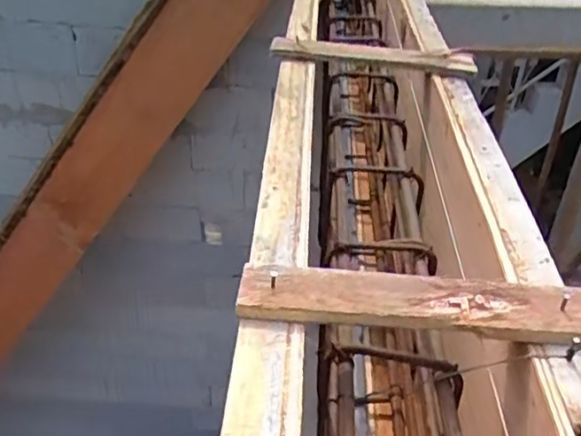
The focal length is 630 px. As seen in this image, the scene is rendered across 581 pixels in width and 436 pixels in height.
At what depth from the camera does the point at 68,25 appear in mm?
2363

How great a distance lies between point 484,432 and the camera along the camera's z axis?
51.5 centimetres

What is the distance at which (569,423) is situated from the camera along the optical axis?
40.0cm

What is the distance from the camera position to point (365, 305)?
1.503ft

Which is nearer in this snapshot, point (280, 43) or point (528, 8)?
point (280, 43)

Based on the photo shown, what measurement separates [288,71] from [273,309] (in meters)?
0.445

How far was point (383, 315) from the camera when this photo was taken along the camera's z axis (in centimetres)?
45.6

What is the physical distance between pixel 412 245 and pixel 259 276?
20.5cm

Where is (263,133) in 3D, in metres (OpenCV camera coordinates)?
(-0.102, -0.320, 2.376)

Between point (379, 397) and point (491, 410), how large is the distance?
0.264 metres

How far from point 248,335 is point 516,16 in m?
2.162

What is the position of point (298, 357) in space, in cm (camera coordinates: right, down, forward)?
(0.5, 9.6, 43.1)

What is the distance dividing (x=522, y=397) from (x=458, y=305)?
8.6 cm

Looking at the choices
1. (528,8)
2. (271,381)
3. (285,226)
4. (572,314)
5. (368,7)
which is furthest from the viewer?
(528,8)

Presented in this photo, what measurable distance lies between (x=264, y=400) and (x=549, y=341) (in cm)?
21.2

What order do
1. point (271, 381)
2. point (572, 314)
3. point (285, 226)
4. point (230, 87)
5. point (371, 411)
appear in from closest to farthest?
point (271, 381) → point (572, 314) → point (285, 226) → point (371, 411) → point (230, 87)

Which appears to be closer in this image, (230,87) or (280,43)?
(280,43)

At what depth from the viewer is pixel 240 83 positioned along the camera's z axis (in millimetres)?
2088

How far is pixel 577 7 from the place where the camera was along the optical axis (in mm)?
2368

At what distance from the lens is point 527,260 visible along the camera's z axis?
0.538 metres

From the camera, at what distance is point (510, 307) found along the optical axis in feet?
1.529

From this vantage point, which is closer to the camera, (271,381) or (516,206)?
(271,381)

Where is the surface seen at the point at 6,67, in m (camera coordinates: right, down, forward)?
(-1.118, -0.592, 2.515)
